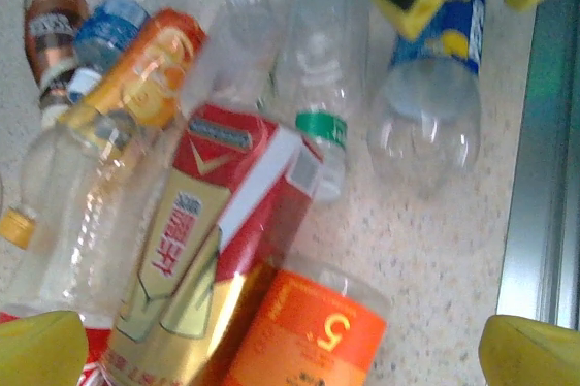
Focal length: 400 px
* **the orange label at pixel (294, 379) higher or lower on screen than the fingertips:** Lower.
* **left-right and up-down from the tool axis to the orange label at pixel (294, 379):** Right 0.6 centimeters, down 6.9 centimeters.
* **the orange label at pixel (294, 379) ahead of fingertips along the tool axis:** 4.1 centimeters.
